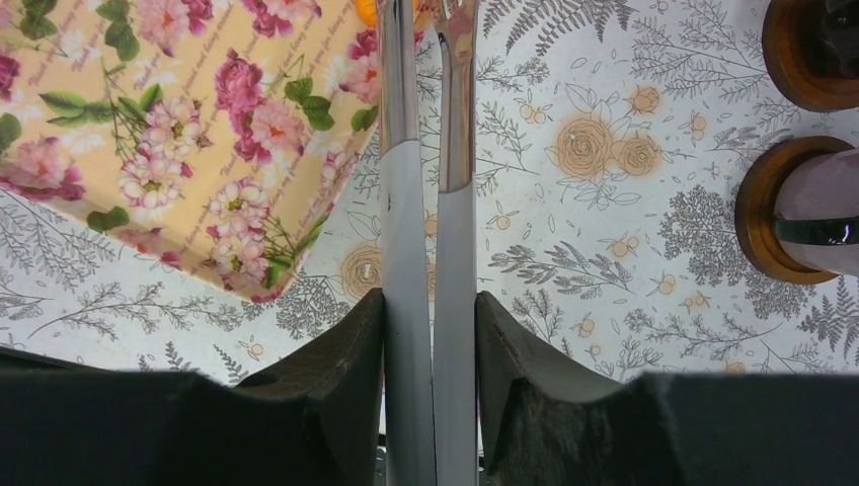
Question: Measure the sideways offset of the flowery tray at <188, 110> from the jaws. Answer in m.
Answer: left by 0.151

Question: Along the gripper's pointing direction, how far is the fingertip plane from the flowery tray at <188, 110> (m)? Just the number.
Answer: 0.156

